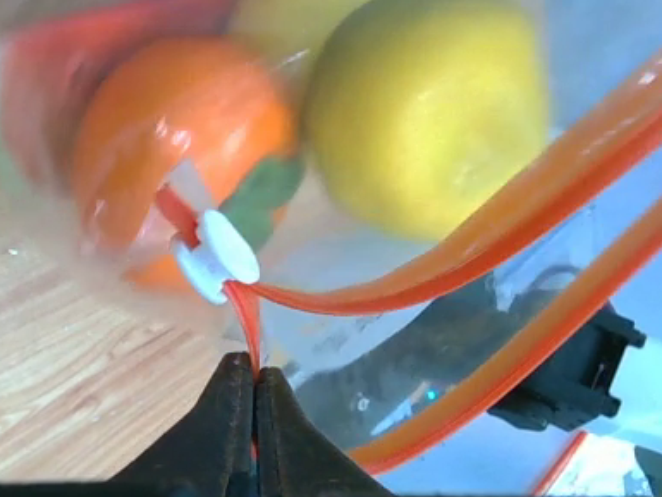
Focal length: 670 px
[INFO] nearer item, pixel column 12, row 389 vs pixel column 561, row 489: Pixel column 12, row 389
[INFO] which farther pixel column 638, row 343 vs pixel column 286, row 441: Pixel column 638, row 343
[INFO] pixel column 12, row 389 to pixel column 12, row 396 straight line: 0.3 cm
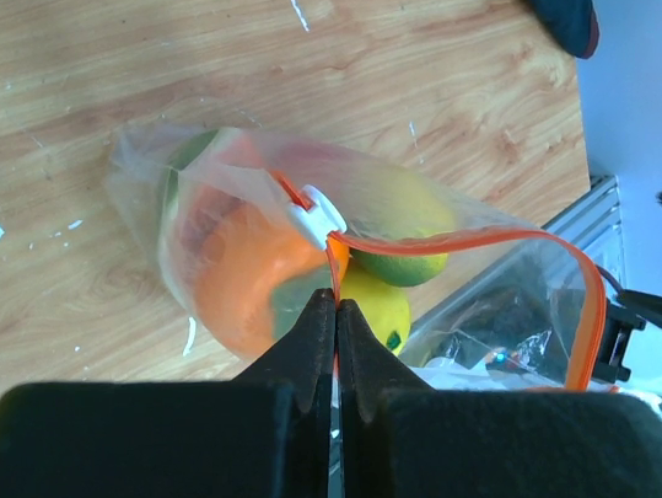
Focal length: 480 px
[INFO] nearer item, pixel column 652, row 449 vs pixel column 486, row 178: Pixel column 652, row 449
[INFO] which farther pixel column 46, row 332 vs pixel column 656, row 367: Pixel column 656, row 367
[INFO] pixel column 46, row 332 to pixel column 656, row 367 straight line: 45.9 cm
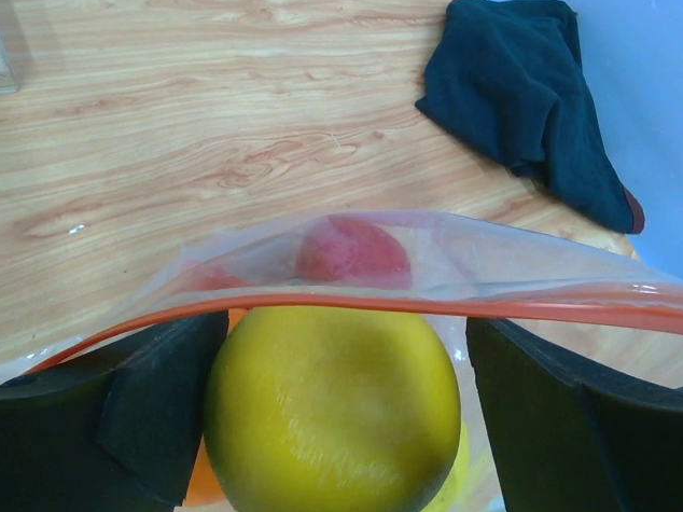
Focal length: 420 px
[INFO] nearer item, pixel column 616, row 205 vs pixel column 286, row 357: Pixel column 286, row 357
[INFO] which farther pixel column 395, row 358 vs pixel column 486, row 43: Pixel column 486, row 43
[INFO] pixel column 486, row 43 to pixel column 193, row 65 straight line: 28.3 cm
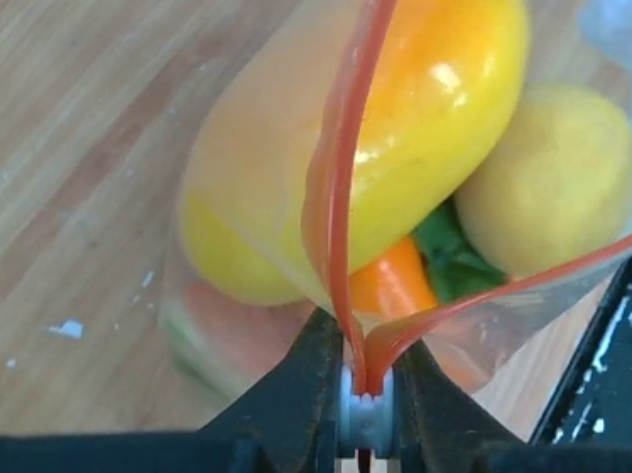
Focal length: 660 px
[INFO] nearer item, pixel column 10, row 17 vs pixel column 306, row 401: Pixel column 306, row 401
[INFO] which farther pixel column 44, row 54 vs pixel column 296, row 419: Pixel column 44, row 54
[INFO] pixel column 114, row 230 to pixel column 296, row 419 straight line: 26.5 cm
